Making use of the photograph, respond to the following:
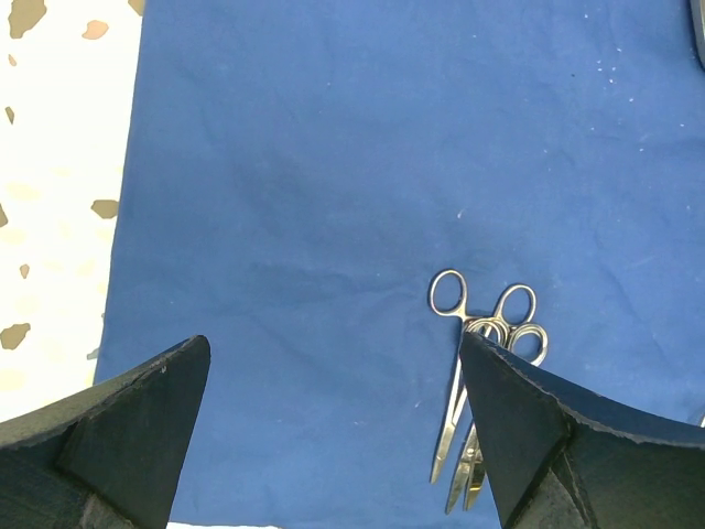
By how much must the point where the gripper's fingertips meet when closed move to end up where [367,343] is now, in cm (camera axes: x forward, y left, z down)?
(11.2, -1.3, 2.1)

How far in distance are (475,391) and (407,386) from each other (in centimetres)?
14.2

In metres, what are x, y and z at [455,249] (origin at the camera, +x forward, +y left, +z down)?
(0.256, -0.057, -0.011)

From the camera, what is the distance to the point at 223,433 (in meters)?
0.262

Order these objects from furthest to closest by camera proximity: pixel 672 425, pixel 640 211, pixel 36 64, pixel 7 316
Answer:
1. pixel 640 211
2. pixel 7 316
3. pixel 36 64
4. pixel 672 425

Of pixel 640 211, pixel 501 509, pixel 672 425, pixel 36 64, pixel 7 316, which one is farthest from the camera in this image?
pixel 640 211

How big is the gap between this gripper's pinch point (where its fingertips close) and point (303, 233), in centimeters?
10.9

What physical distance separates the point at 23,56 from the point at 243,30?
112 millimetres

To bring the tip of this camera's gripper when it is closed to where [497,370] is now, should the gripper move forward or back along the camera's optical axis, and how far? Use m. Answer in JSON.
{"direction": "back", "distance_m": 0.037}

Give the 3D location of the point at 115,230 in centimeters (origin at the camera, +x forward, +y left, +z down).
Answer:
(23.5, 13.5, -2.0)

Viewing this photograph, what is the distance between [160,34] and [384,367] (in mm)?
221

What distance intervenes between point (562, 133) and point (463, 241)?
8.5 centimetres

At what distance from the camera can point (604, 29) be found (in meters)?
0.240

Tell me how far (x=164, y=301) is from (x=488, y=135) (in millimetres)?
208

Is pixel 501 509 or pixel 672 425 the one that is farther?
pixel 501 509

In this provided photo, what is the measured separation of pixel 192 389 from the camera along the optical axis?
0.428 feet

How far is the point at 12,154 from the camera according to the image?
0.736 feet

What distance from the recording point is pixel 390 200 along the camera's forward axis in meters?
0.246

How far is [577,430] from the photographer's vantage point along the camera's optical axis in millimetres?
73

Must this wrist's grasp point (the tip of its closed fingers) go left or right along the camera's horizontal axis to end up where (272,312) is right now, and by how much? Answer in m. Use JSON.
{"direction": "left", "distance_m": 0.043}

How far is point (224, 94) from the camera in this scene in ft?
0.741

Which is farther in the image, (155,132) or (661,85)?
(661,85)

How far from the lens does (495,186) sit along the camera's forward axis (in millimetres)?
251

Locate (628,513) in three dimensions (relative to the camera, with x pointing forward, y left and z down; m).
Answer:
(0.061, -0.039, 0.035)

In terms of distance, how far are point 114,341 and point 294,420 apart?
0.116m

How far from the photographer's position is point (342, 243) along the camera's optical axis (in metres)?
0.248
